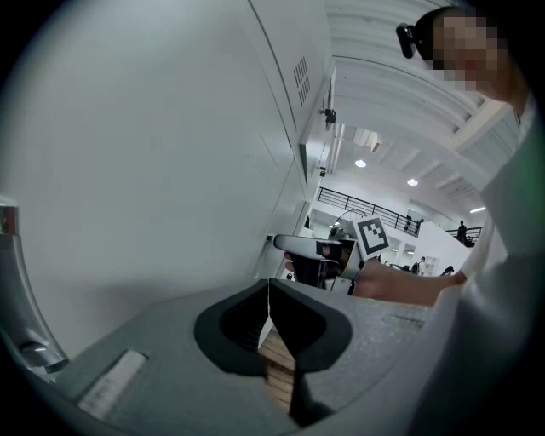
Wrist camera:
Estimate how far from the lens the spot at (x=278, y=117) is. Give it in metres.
0.128 metres.

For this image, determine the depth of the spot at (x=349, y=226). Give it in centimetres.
19.1 centimetres.

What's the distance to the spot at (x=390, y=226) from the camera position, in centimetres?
465.7 centimetres.

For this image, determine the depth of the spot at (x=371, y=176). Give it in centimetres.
477.9 centimetres.

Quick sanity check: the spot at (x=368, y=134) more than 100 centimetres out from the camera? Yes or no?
Yes.

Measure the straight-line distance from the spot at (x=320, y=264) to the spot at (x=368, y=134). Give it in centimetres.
507.6 centimetres.

